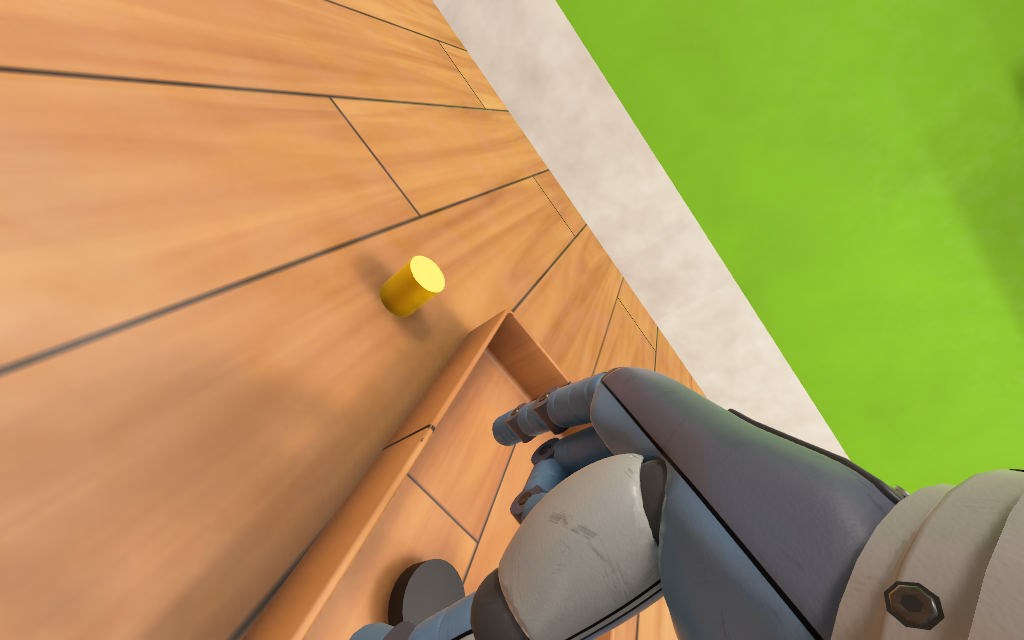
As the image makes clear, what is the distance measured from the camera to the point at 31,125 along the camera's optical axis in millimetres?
169

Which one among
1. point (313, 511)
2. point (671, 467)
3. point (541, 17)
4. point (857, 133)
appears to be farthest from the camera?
point (541, 17)

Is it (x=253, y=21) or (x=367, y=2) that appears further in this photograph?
(x=367, y=2)

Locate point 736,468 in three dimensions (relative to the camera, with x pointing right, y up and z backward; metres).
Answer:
(0.035, -0.023, -0.063)

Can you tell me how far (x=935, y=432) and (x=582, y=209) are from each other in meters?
1.624

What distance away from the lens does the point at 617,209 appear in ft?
5.275

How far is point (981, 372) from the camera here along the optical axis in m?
1.420

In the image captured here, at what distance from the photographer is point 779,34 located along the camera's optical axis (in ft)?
4.050

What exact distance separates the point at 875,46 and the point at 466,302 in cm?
159.5

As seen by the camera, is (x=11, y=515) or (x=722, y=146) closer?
(x=11, y=515)

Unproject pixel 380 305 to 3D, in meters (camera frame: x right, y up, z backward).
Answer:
(-0.088, 0.010, -0.267)

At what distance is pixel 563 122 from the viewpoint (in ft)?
5.061

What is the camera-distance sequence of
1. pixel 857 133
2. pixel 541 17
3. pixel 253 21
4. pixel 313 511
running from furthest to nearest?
pixel 541 17 > pixel 857 133 > pixel 253 21 > pixel 313 511

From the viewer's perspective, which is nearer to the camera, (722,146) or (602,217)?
(722,146)

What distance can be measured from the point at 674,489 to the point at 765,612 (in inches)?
0.80

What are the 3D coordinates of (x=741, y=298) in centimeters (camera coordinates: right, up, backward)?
(91.2, 8.5, -158.9)

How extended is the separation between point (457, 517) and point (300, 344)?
0.130 metres

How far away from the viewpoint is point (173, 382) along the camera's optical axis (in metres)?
0.164

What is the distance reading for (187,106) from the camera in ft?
0.749

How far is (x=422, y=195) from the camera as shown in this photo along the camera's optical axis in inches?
14.49

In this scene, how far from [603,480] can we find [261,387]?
0.577 feet

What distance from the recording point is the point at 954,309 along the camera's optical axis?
137.1 centimetres

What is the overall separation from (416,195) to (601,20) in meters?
1.418
